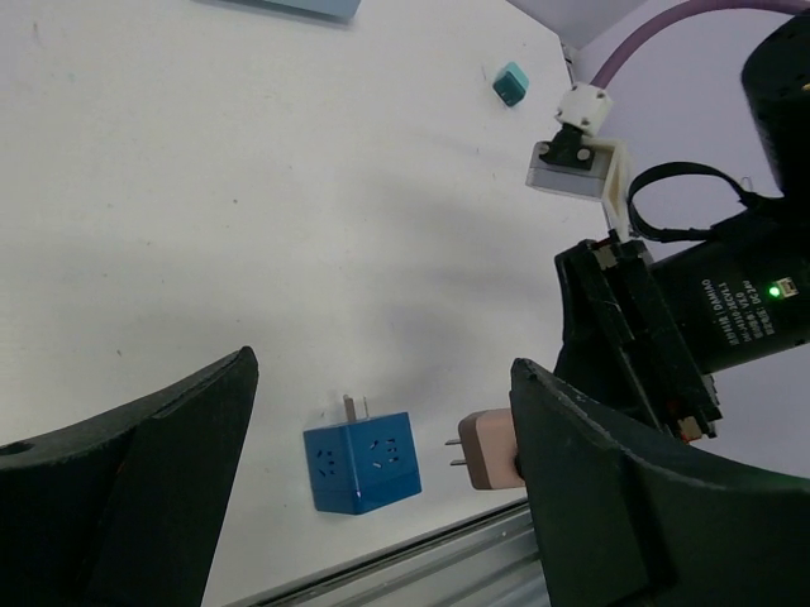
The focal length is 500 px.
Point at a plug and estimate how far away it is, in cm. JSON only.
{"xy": [487, 439], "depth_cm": 27.0}
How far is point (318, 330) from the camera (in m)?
0.40
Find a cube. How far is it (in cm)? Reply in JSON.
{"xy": [363, 467], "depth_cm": 32.9}
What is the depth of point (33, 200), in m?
0.30
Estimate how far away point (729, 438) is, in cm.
72.4
